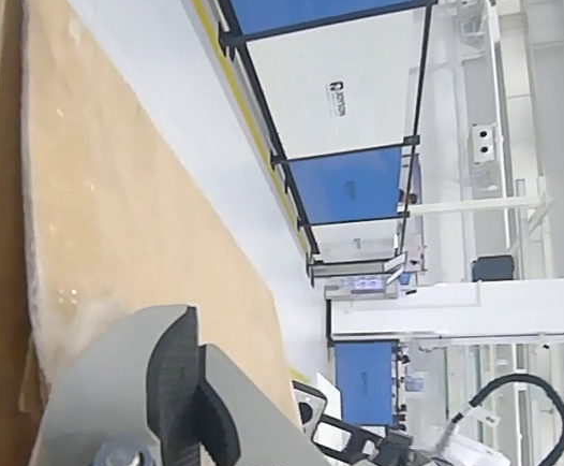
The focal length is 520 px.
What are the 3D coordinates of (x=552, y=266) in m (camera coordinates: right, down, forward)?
(4.130, 0.558, 8.576)

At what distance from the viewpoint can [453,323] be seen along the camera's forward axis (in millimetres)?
7416

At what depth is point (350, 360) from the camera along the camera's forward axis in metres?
7.625

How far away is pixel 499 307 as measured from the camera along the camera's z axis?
291.38 inches

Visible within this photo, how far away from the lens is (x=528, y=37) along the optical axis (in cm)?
935.1

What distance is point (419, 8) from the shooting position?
2.995 m

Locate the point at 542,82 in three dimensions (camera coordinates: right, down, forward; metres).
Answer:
(4.011, -2.288, 9.233)

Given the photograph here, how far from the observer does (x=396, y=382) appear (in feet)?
24.739

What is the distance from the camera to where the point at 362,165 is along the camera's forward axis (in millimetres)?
4405

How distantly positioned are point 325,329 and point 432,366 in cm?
305.6

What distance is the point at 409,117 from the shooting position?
382.9cm

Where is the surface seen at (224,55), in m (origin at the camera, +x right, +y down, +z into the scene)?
(-0.332, -0.980, 3.118)

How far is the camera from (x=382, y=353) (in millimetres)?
7713
